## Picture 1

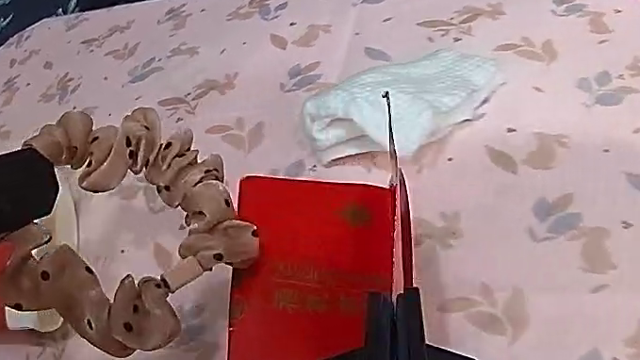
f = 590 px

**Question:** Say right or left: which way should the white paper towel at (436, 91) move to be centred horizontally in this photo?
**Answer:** Left.

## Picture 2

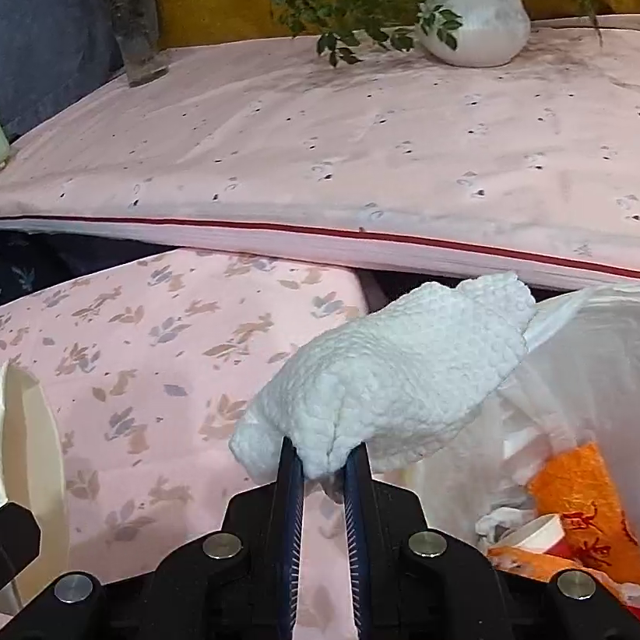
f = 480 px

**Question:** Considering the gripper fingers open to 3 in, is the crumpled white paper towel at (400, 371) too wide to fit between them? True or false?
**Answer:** False.

